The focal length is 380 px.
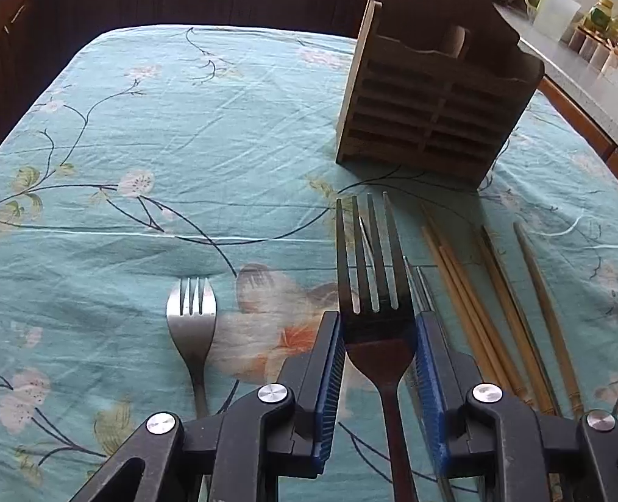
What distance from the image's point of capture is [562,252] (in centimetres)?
29.7

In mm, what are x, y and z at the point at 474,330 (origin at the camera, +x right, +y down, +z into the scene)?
(109, 55, 233)

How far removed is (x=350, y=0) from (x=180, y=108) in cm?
101.6

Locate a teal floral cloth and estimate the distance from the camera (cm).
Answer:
(130,152), 29.1 cm

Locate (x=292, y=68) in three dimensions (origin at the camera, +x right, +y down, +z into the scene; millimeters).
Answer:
(-27, -222, 429)

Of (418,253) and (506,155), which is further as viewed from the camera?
(506,155)

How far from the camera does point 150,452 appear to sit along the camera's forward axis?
0.213 ft

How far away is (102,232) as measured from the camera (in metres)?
0.237

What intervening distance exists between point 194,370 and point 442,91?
25.9 centimetres

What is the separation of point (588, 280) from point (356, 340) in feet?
0.925

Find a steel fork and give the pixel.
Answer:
(374, 261)

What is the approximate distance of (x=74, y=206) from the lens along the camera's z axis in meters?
0.246

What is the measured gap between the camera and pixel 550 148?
1.406 ft

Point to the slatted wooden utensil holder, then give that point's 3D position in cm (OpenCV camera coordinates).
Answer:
(436, 103), at (9.8, -11.8, 27.3)

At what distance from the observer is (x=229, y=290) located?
228mm

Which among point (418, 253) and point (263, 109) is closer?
point (418, 253)

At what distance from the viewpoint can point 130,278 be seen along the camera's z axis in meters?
0.221

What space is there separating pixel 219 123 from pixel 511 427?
33.4 cm

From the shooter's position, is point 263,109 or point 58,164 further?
point 263,109

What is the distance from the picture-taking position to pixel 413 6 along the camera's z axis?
0.262m
